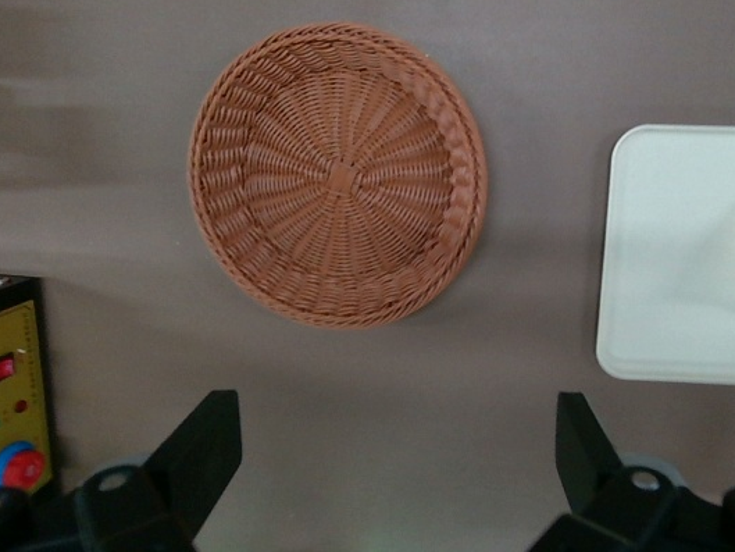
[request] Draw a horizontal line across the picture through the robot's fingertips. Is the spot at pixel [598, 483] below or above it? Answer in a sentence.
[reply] In the picture, the spot at pixel [598, 483] is below the robot's fingertips.
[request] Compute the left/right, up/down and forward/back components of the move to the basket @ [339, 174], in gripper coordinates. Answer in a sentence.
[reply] Using the gripper's own axes, the move from the fingertips to the basket @ [339, 174] is 9.1cm left, 3.9cm up and 39.9cm forward.
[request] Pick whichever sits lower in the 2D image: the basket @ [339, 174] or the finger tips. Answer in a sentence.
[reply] In the 2D image, the finger tips appear lower than the basket @ [339, 174].
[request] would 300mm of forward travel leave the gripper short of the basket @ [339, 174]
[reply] yes
